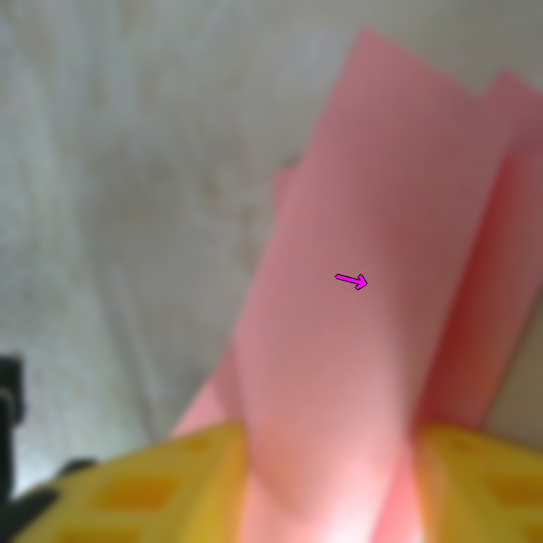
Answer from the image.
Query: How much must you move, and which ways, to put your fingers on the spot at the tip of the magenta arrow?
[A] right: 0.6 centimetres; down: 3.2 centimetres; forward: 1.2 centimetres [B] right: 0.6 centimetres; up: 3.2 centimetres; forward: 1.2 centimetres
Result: [B] right: 0.6 centimetres; up: 3.2 centimetres; forward: 1.2 centimetres
